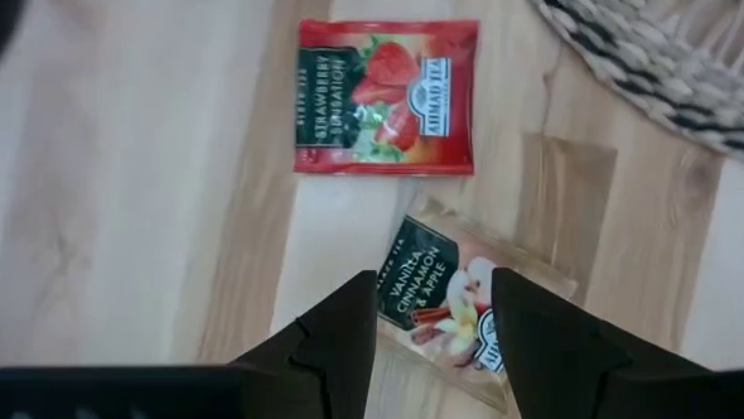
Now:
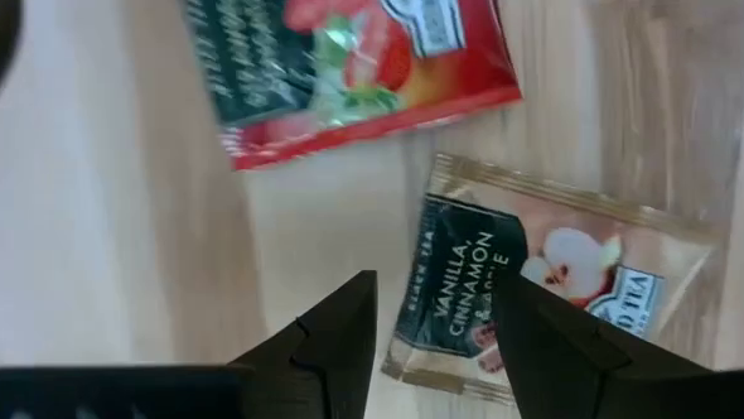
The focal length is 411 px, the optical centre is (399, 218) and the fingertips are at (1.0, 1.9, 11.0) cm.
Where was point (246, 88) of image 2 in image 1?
[318, 128]
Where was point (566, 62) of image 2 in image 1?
[505, 162]
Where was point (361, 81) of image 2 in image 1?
[384, 141]
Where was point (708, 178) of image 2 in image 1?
[578, 250]
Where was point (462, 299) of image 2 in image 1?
[411, 288]
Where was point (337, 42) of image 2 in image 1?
[377, 116]
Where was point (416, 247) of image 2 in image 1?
[391, 248]
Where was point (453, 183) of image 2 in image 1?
[424, 212]
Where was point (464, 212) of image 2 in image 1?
[425, 232]
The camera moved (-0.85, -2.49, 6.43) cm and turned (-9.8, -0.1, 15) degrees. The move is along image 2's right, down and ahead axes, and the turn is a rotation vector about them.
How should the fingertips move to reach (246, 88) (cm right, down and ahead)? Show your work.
Match in image 1: (318, 128)
Lens distortion: small
Without the rotation = (318, 128) rotated by (9.8, 0.1, -15) degrees = (284, 77)
Shift in x = 284 - 246 = 38 px
Pixels from centre = 284 - 399 = -115 px
Depth = (focal length * move right - pixels from centre * move ahead) / shift = (411 * (-0.85) - (-115) * 6.43) / 38 = (-349.35 - (-739.45)) / 38 = 390.1 / 38 = 10.3 cm
Right of the camera = (x - centre x) * depth / focal length = (246 - 399) * 10.3 / 411 = -3.8 cm
Down from the camera = (y - centre y) * depth / focal length = (88 - 218) * 10.3 / 411 = -3.3 cm
From the fingertips = (right, down, depth) - fingertips = (-3.8, -3.3, 10.3) - (1.0, 1.9, 11.0) = (-4.8, -5.2, -0.7) cm
Between the fingers? no
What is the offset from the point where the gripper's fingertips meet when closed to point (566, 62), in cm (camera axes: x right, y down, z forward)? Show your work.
Match in image 1: (505, 162)
Lens distortion: small
Without the rotation = (505, 162) rotated by (9.8, 0.1, -15) degrees = (482, 61)
Shift in x = 482 - 566 = -84 px
Pixels from centre = 482 - 399 = 83 px
Depth = (focal length * move right - pixels from centre * move ahead) / shift = (411 * (-0.85) - 83 * 6.43) / (-84) = (-349.35 - 533.69) / (-84) = -883.04 / (-84) = 10.5 cm
Right of the camera = (x - centre x) * depth / focal length = (566 - 399) * 10.5 / 411 = 4.3 cm
Down from the camera = (y - centre y) * depth / focal length = (62 - 218) * 10.5 / 411 = -4.0 cm
From the fingertips = (right, down, depth) - fingertips = (4.3, -4.0, 10.5) - (1.0, 1.9, 11.0) = (3.3, -5.9, -0.5) cm
Between the fingers? no
